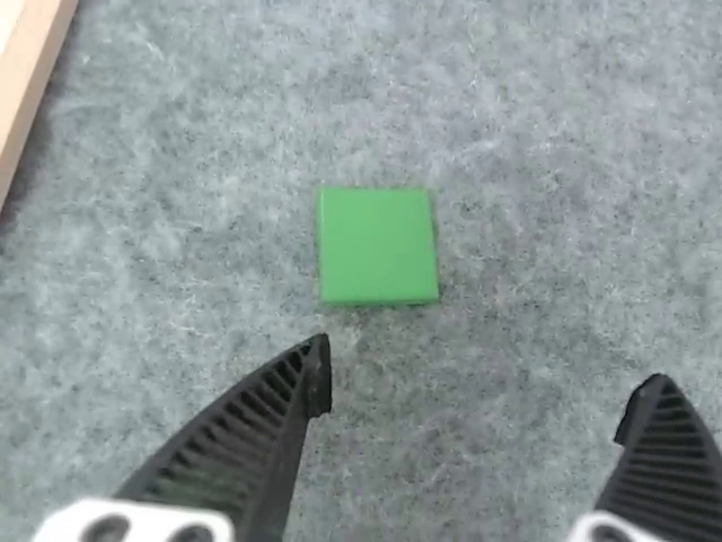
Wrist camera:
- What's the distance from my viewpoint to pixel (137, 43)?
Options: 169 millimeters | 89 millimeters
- 169 millimeters
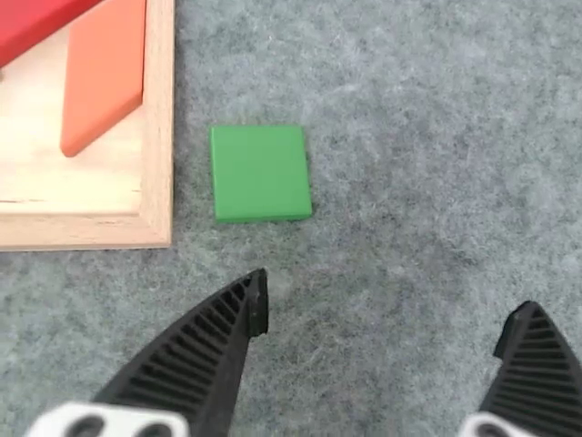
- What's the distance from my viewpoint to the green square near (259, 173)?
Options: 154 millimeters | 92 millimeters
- 154 millimeters
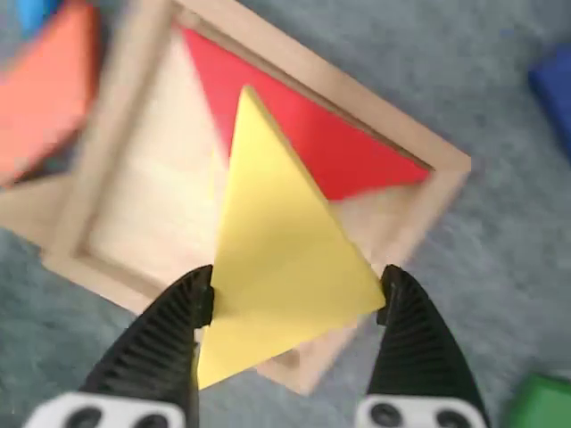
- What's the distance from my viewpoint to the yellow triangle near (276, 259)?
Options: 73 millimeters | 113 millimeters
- 113 millimeters
